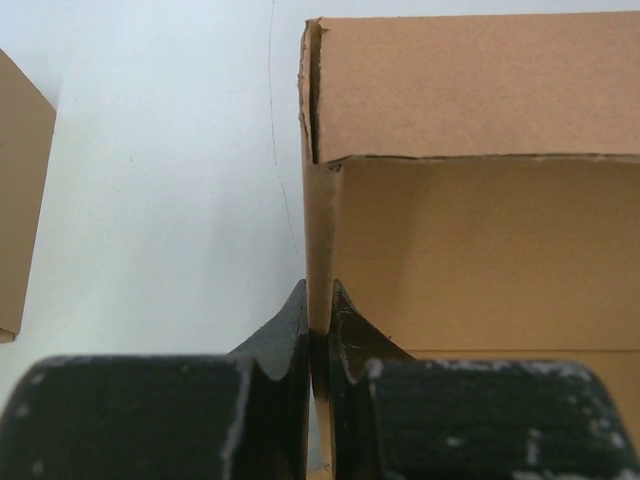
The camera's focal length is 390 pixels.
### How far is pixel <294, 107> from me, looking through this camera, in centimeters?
30.9 centimetres

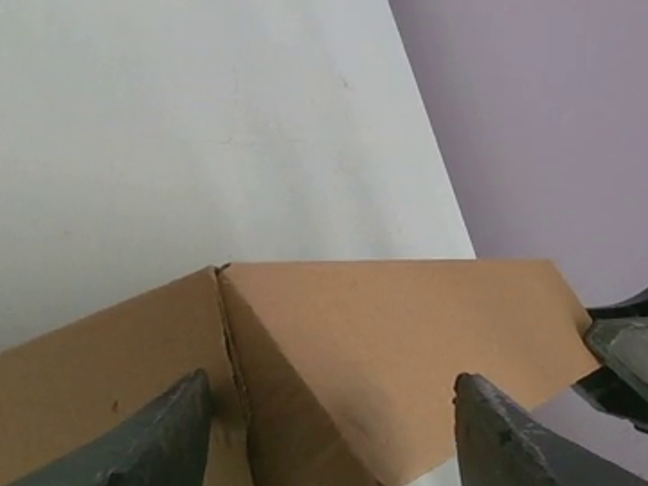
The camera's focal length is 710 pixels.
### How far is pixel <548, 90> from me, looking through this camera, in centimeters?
81.5 centimetres

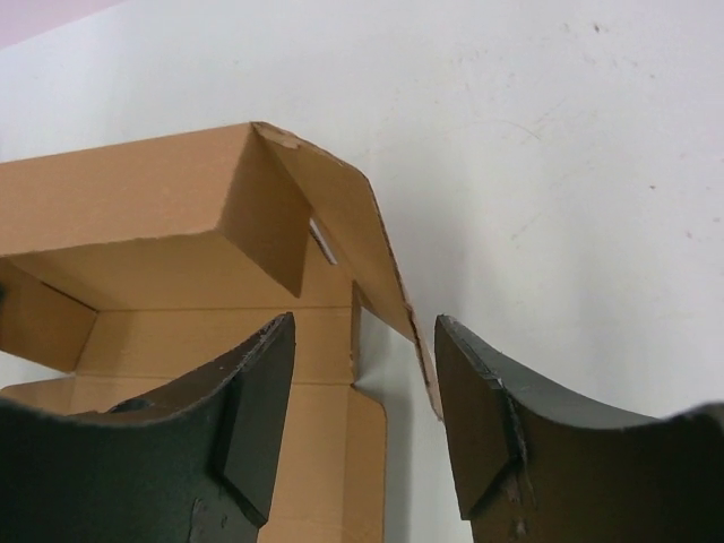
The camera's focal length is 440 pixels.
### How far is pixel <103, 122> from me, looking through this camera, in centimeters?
49.5 centimetres

